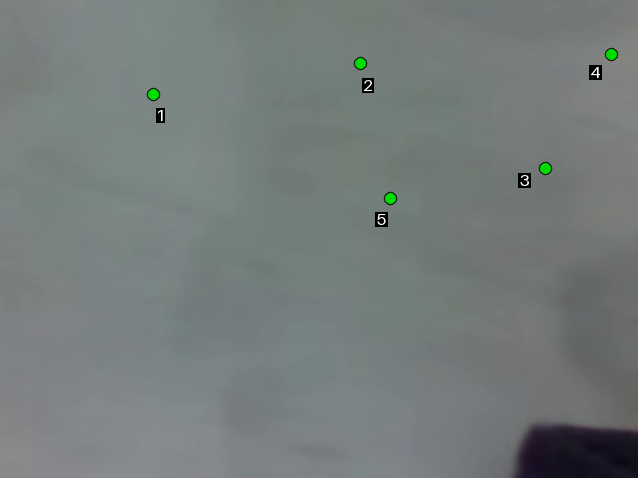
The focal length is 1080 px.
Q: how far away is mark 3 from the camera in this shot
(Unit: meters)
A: Roughly 0.244m
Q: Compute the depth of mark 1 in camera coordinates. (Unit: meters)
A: Roughly 0.240m
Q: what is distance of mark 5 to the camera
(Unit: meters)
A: Roughly 0.243m
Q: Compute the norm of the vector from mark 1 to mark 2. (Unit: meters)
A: Roughly 0.047m
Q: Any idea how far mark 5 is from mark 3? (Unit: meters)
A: Roughly 0.034m
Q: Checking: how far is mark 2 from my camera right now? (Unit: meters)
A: Roughly 0.241m
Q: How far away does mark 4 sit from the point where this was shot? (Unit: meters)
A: Roughly 0.243m
